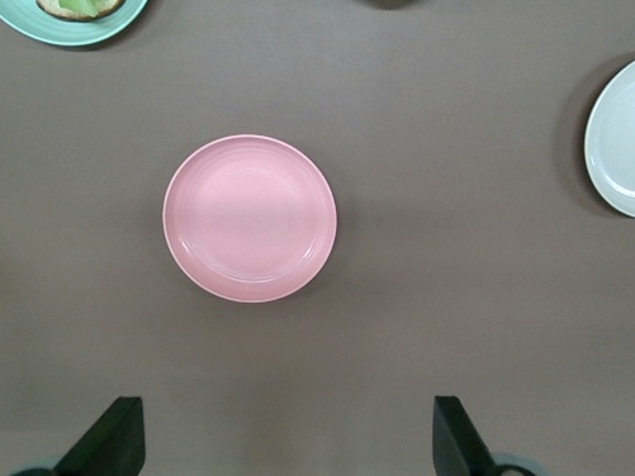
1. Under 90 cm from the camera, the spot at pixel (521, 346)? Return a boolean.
true
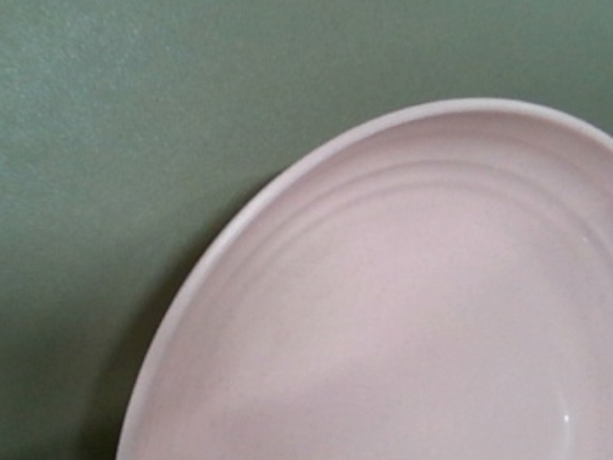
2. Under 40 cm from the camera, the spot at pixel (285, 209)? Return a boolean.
true
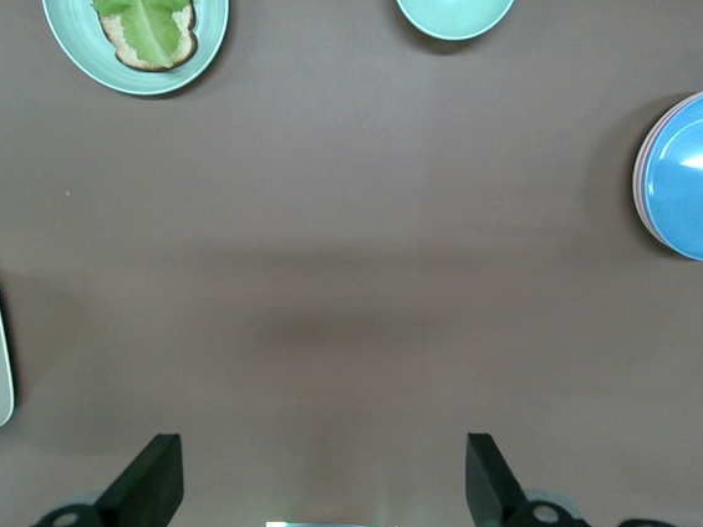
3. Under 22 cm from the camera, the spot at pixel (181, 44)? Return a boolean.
false
